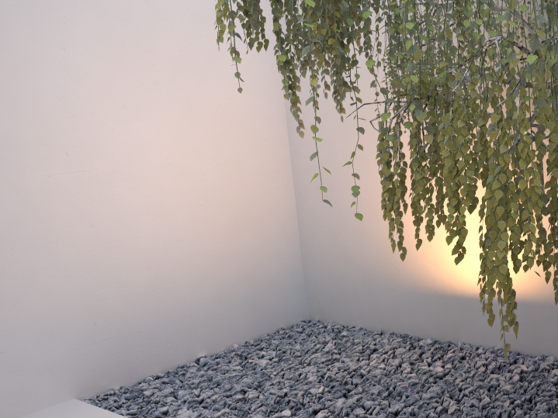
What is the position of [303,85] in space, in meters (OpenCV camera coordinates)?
(0.14, -0.78, 4.36)

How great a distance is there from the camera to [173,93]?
13.4ft

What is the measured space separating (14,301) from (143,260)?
616 mm

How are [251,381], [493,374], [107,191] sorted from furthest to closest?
[107,191]
[251,381]
[493,374]

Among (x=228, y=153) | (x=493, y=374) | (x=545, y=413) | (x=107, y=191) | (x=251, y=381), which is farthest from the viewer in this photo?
(x=228, y=153)

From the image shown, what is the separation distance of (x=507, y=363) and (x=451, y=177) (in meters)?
2.05

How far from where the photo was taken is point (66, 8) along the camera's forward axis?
3.76 metres

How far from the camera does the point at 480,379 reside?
3.04 meters

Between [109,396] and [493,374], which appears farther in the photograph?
[109,396]

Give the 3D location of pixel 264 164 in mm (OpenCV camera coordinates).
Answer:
(-89, -280, 4447)

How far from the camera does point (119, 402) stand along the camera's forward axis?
3.68 m

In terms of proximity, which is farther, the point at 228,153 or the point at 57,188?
the point at 228,153

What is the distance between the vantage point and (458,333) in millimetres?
3633

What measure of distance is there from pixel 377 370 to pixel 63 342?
155 cm

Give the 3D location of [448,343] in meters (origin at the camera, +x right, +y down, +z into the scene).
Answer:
(0.94, 0.78, 3.67)

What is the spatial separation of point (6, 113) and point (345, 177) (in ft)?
5.57

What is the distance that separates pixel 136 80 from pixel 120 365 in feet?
4.99

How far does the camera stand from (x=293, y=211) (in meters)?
4.59

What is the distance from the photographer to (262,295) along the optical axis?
4.45m

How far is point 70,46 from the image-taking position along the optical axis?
12.4ft

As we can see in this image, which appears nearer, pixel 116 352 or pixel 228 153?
pixel 116 352

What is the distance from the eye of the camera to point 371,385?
324 cm

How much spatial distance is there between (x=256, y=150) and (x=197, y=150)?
1.29 ft
